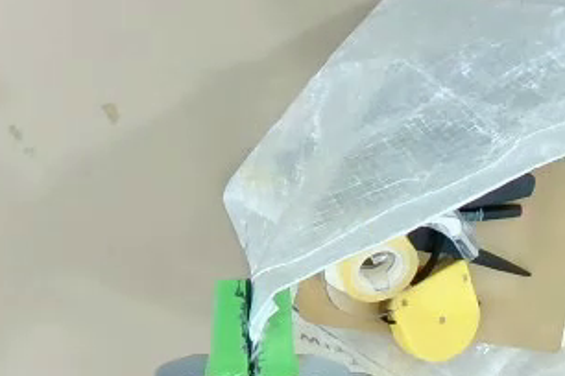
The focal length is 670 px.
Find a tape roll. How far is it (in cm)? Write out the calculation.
Location: (373, 275)
Edges: (339, 290), (417, 257)
Size in the image = sqrt((417 - 339)^2 + (290 - 257)^2) = 85 px
Physical size: about 4.9 cm
Distance from the camera = focal length * physical size / size in the image = 670 * 4.9 / 85 = 38.6 cm
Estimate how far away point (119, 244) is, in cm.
39.9
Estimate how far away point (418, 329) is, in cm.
37.6
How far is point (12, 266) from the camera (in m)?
0.38
